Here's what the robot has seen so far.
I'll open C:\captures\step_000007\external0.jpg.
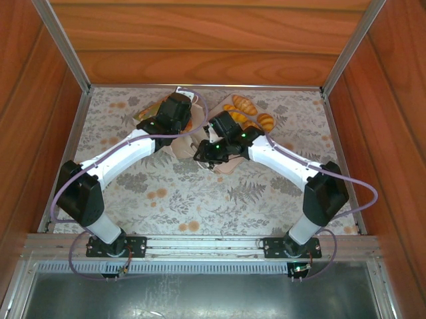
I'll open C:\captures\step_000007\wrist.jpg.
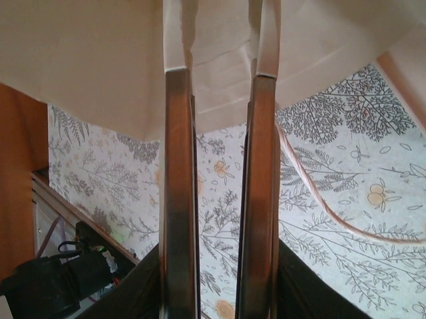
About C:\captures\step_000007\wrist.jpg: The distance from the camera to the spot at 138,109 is 15.3 cm.
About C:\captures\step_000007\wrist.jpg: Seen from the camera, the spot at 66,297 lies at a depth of 34.1 cm.
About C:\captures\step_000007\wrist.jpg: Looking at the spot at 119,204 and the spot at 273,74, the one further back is the spot at 119,204.
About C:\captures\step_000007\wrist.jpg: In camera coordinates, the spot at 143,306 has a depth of 6.7 cm.
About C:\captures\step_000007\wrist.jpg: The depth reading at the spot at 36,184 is 59.2 cm.
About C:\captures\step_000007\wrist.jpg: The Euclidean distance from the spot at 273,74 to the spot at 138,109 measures 9.4 cm.
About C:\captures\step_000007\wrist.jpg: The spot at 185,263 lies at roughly 7.3 cm from the camera.
